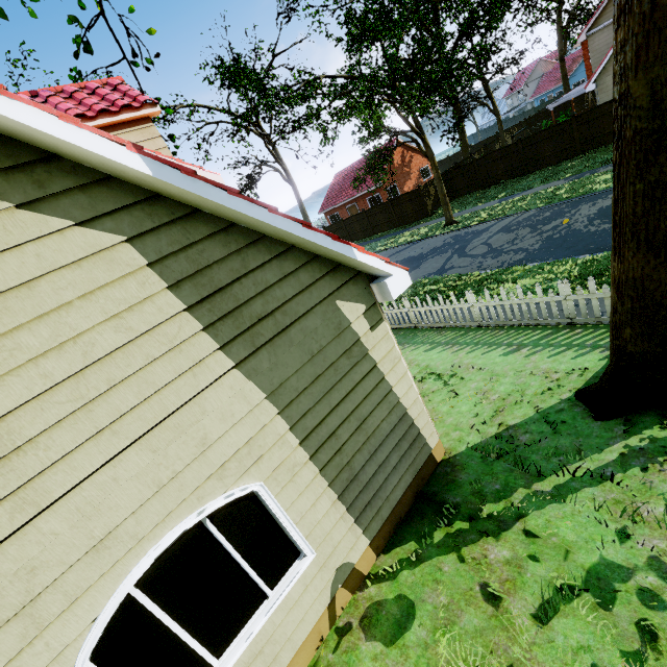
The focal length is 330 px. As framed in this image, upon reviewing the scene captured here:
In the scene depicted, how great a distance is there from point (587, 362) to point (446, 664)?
17.7 ft

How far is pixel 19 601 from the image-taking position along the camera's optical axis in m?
2.46

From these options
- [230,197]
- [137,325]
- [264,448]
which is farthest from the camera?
[264,448]

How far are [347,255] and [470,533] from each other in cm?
406

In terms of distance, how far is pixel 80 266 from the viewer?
8.93 ft

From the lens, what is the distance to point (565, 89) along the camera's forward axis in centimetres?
3578

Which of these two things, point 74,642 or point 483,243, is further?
point 483,243

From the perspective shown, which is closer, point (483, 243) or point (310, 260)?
point (310, 260)

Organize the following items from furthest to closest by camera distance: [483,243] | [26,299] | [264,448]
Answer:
[483,243] → [264,448] → [26,299]

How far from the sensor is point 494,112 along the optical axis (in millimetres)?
30141

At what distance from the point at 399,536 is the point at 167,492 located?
349cm

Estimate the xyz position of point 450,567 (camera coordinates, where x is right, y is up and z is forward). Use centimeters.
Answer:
(150, -300, 428)

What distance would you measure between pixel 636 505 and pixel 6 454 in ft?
20.6

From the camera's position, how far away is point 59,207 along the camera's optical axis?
2.64m

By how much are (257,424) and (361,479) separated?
1847mm

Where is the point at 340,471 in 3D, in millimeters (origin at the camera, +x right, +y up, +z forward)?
(89, -1815, 4383)

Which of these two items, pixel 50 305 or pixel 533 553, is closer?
pixel 50 305

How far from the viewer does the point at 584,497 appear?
4.19 meters

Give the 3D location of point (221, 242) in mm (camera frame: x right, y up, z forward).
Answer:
(-1155, 940, 3438)

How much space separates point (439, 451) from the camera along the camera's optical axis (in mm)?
5777

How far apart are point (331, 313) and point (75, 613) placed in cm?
363

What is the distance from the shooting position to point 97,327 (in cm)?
279

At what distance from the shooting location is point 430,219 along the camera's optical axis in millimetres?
25266
